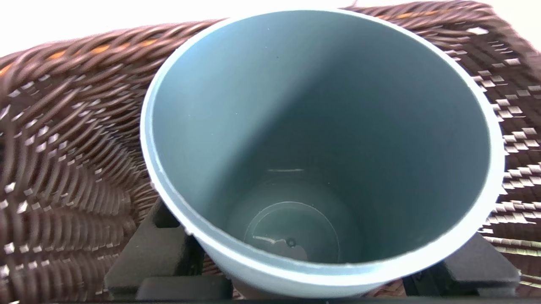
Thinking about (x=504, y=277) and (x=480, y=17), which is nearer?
(x=504, y=277)

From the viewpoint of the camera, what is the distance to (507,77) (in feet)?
0.58

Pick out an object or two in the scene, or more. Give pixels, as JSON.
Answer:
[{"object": "cup", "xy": [321, 127]}]

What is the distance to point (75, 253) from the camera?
0.12 m

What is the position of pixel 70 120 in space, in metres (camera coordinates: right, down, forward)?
(-0.095, -0.016, 0.129)

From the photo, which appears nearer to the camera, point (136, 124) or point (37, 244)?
point (37, 244)

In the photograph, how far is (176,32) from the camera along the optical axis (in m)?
0.13

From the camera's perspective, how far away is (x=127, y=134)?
0.16 m

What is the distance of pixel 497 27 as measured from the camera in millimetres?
176

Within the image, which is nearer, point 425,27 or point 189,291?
point 189,291

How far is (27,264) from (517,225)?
0.27m

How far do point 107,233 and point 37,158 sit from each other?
54 millimetres

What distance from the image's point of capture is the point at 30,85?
112 mm

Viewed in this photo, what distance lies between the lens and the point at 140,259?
0.09 metres

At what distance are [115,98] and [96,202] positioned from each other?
0.194 ft

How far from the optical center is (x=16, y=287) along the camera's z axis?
0.10 m

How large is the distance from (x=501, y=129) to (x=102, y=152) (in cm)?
25.6

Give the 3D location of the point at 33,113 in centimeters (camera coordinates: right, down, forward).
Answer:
(-10.2, -1.7, 11.6)
